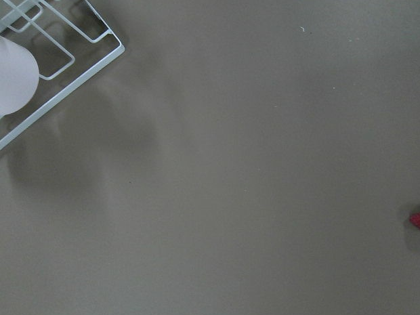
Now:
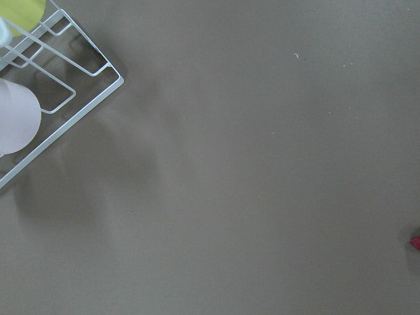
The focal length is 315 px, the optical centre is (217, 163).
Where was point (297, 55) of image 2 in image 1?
[302, 29]
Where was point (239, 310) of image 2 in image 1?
[236, 283]
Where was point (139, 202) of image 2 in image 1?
[138, 173]
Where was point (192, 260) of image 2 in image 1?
[190, 232]
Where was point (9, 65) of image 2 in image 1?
[7, 28]
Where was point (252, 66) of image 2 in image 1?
[257, 38]
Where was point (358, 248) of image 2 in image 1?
[358, 224]
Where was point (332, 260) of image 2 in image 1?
[332, 235]
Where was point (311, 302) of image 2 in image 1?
[309, 277]
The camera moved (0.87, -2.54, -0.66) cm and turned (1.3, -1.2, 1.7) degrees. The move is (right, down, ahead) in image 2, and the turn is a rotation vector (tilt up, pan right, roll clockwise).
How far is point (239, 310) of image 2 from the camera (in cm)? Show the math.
Same point in image 1: (236, 283)
Lens distortion: small
Without the rotation = (236, 283) rotated by (-1.3, 1.2, -1.7) degrees = (247, 291)
Disparity in y = 291 − 310 = -19 px
Pixels from centre = 291 − 163 = 128 px
Depth = (focal length × move down − pixels from centre × move ahead) ÷ disparity = (315 × (-2.54) − 128 × (-0.66)) ÷ (-19) = (-800.1 − (-84.48)) ÷ (-19) = -715.62 ÷ (-19) = 37.7 cm
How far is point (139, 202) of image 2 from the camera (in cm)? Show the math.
Same point in image 1: (138, 173)
Lens distortion: small
Without the rotation = (138, 173) rotated by (-1.3, 1.2, -1.7) degrees = (145, 182)
Disparity in y = 182 − 202 = -20 px
Pixels from centre = 182 − 163 = 19 px
Depth = (focal length × move down − pixels from centre × move ahead) ÷ disparity = (315 × (-2.54) − 19 × (-0.66)) ÷ (-20) = (-800.1 − (-12.54)) ÷ (-20) = -787.56 ÷ (-20) = 39.4 cm
